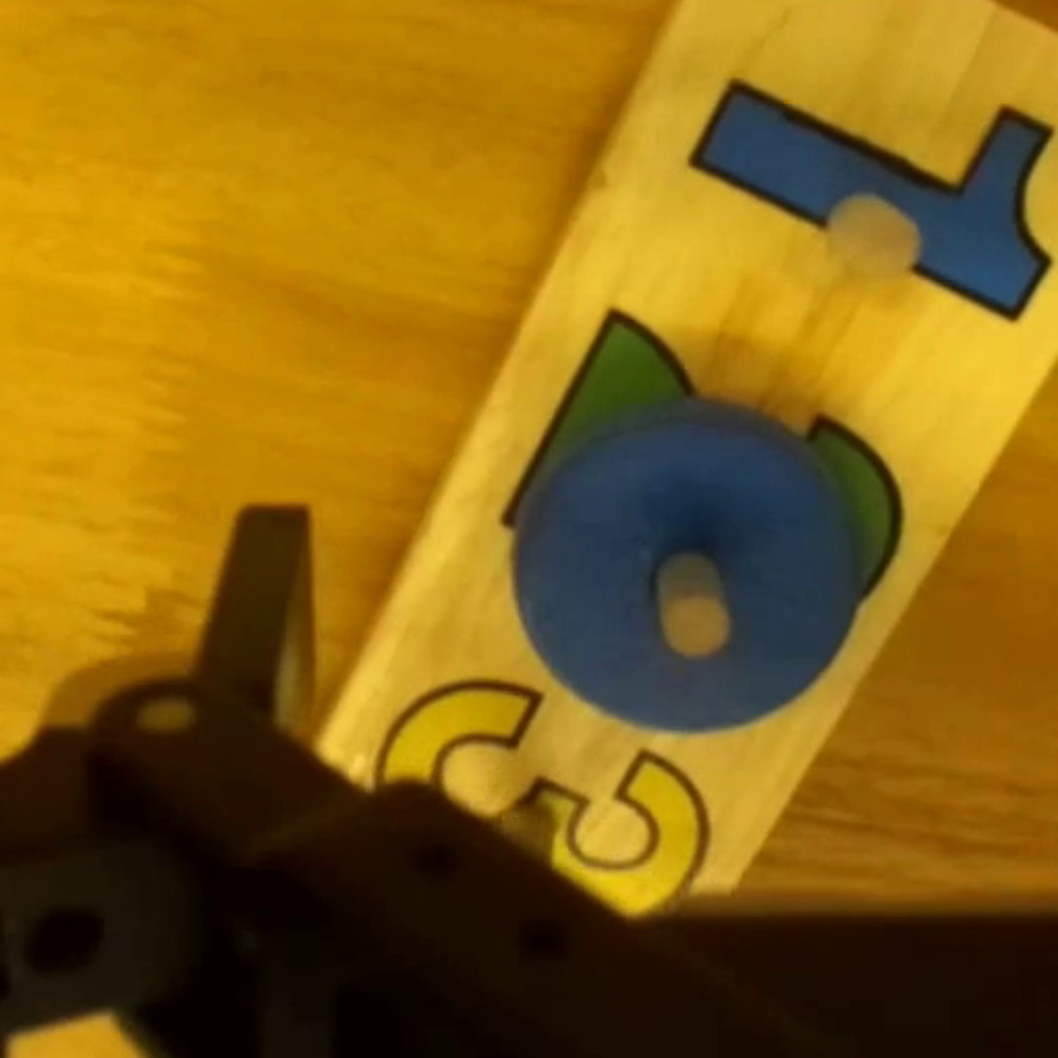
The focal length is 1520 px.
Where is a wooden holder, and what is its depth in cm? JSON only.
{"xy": [787, 320], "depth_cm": 17.5}
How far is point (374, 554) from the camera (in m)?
0.189
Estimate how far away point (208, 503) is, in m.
0.189
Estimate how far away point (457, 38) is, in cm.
17.1
